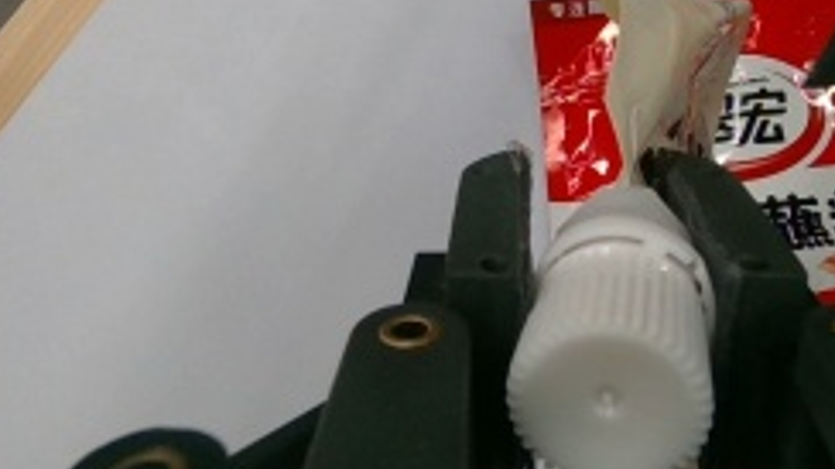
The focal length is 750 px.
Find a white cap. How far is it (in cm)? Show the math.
Position in the image: (610, 395)
Edges: (521, 337), (706, 337)
Size in pixels = 706 - 521 = 185 px
Physical size ~ 1.9 cm
Distance = focal length * physical size / size in pixels = 750 * 1.9 / 185 = 7.7 cm
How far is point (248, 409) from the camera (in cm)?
29.2
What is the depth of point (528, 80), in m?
0.347
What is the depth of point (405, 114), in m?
0.351
